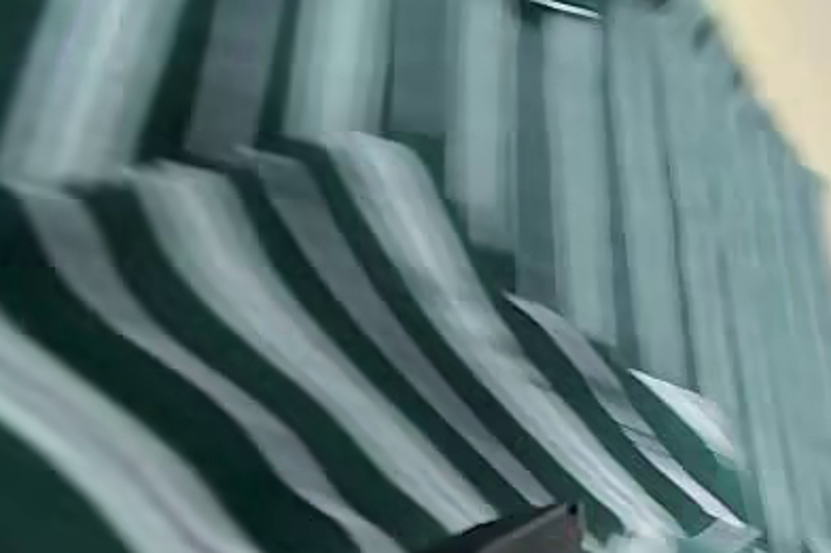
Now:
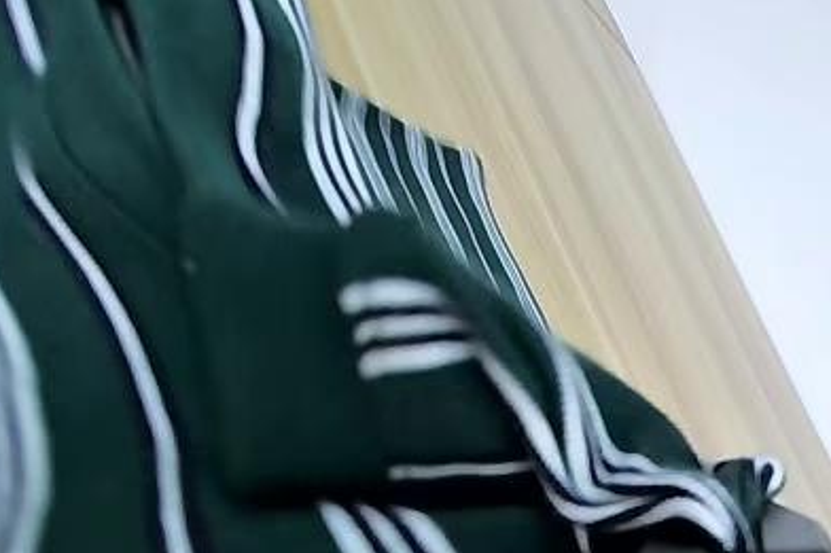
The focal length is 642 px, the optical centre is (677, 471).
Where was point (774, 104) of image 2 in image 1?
out of view
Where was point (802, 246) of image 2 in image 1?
out of view
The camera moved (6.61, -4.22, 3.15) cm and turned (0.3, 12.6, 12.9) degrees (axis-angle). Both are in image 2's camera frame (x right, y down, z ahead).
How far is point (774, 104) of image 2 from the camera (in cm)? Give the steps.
Same point in image 1: out of view, so can't triangulate
Estimated depth ≈ 64.9 cm
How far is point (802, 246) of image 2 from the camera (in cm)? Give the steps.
Same point in image 1: out of view, so can't triangulate
Estimated depth ≈ 65.8 cm
